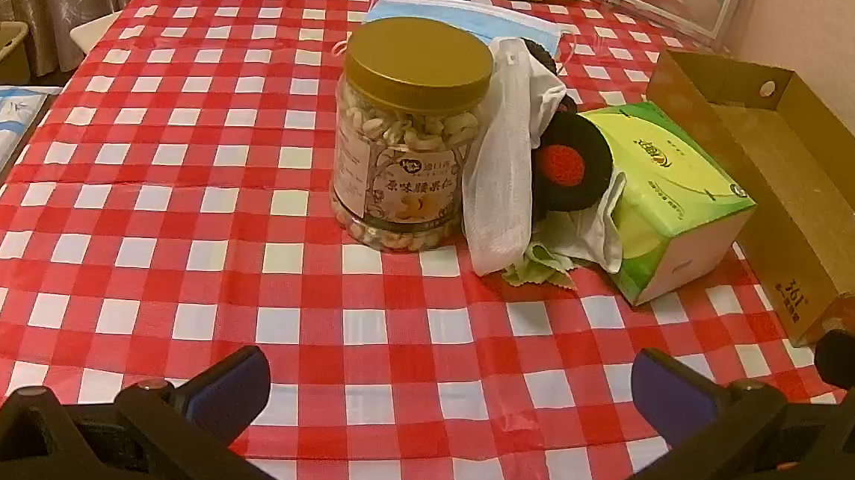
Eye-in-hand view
What's the gold-lidded jar near (413, 86)'s width? Report lengths in inches. 3.3 in
Quick question, how long is the gold-lidded jar near (413, 86)? Report lengths in inches. 6.2 in
Which has the larger distance to the camera, the blue face mask or the gold-lidded jar near (413, 86)? The blue face mask
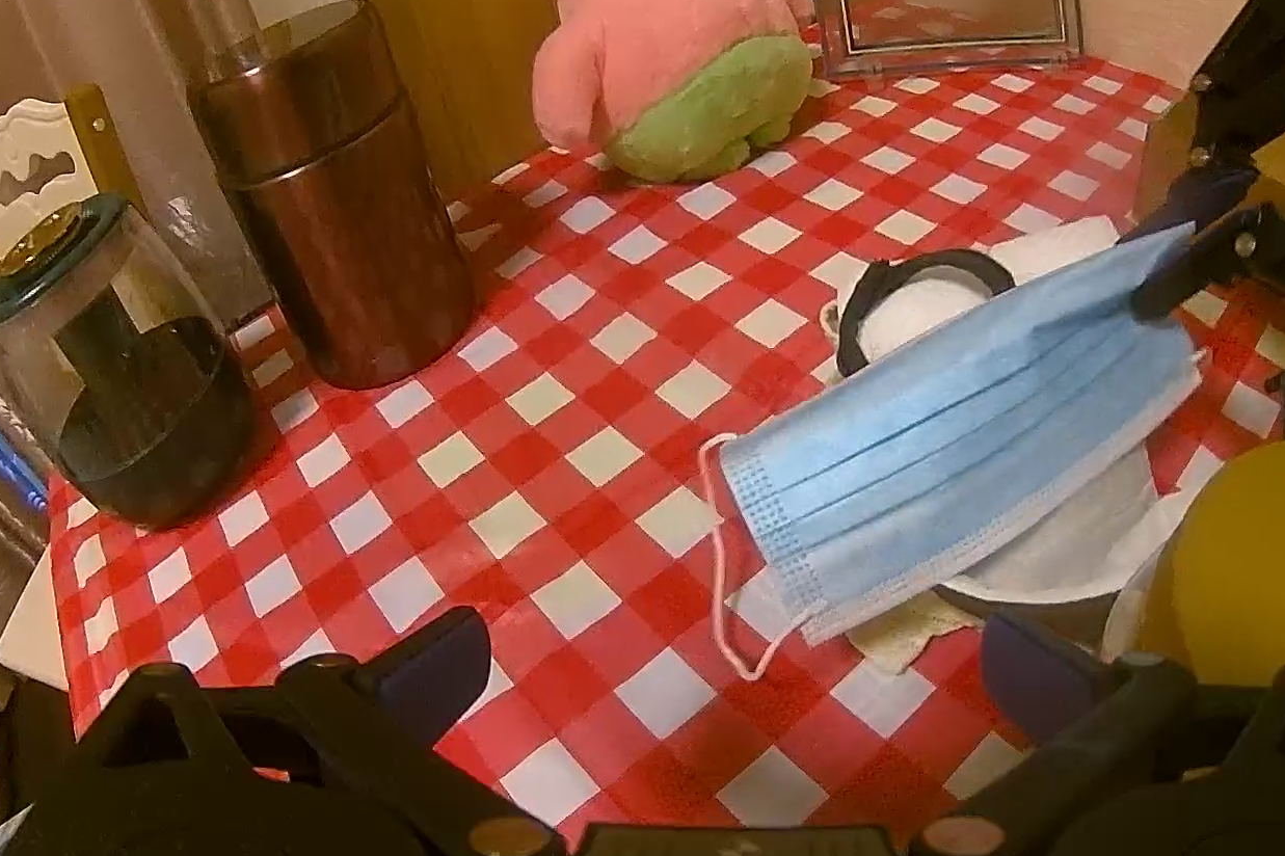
What's the blue mask's width? Report lengths in inches. 2.6 in
Which has the larger distance to the camera, the blue mask or the pink plush? The pink plush
